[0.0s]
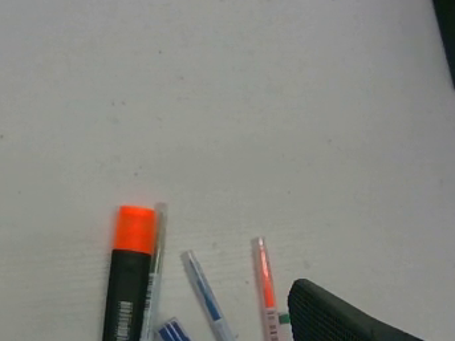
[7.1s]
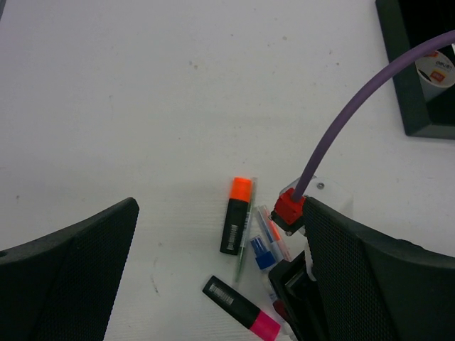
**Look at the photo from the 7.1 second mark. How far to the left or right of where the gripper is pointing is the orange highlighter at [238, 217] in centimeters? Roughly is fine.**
Right 2 cm

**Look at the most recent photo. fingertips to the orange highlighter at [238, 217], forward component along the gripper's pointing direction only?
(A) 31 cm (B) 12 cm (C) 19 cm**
B

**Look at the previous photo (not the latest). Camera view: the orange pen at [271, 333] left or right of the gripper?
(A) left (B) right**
B

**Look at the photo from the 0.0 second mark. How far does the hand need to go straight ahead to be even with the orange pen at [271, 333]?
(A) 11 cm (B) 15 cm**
A

